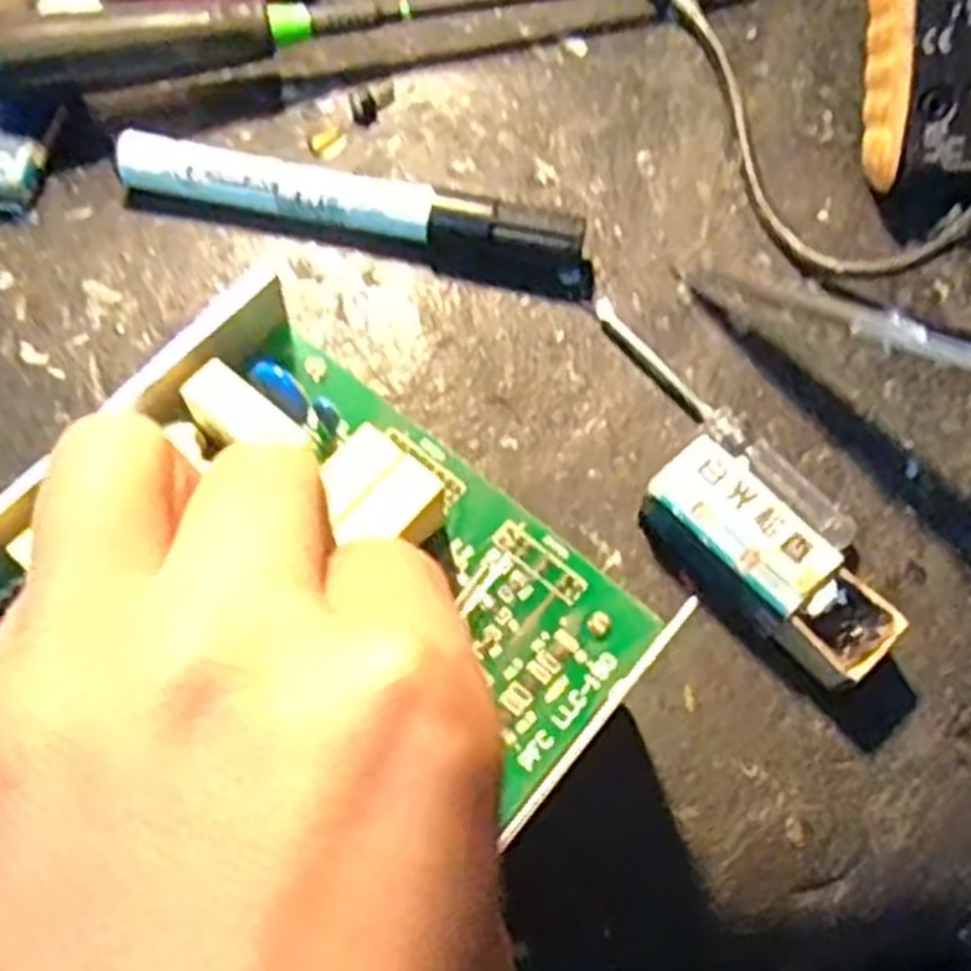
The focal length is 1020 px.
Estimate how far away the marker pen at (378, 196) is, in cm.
30.2
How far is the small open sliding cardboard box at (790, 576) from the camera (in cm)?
25.8
